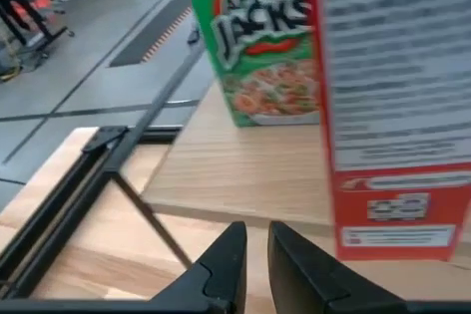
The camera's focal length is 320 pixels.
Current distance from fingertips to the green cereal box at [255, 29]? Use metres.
The distance from the fingertips to the green cereal box at [255, 29] is 0.117 m.
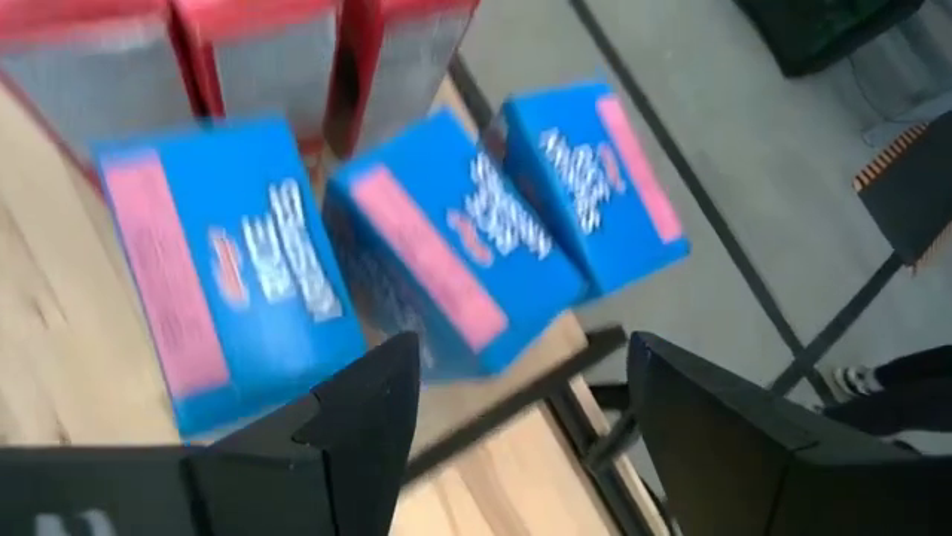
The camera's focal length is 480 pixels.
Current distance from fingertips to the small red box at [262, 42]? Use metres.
The distance from the fingertips to the small red box at [262, 42] is 0.111 m.
